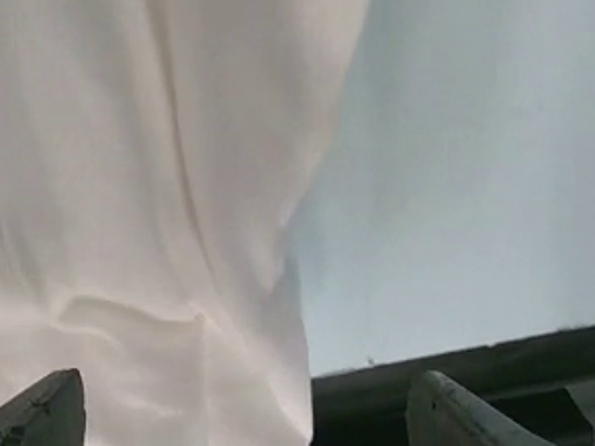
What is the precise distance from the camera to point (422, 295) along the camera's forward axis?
0.640 ft

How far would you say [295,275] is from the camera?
183 millimetres

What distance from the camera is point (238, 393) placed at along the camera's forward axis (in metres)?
0.18

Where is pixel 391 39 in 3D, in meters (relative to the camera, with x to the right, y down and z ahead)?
(0.018, -0.035, 0.159)

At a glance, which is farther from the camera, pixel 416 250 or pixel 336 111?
pixel 416 250

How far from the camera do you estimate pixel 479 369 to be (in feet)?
0.71

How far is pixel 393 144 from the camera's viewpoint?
17.1 cm

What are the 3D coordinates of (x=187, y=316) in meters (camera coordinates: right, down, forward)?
(-0.024, 0.020, 0.170)

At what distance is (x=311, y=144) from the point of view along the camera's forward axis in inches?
6.36

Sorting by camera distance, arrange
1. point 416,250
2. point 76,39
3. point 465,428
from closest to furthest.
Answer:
point 465,428, point 76,39, point 416,250

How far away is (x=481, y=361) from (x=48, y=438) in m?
0.13

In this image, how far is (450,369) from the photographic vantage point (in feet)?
0.70

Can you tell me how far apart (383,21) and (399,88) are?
0.047ft

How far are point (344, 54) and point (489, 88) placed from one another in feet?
0.11

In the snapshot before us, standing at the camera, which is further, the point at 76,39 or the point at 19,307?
the point at 19,307

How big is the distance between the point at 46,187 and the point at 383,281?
0.265 feet

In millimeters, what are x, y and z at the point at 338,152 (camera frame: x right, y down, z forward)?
(8, -14, 170)

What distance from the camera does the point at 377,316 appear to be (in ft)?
0.64

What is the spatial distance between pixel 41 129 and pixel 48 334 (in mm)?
45

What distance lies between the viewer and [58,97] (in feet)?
0.48

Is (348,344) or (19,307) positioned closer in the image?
(19,307)

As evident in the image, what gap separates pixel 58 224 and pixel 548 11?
0.10 metres

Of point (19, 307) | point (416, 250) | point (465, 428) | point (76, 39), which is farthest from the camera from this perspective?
point (416, 250)
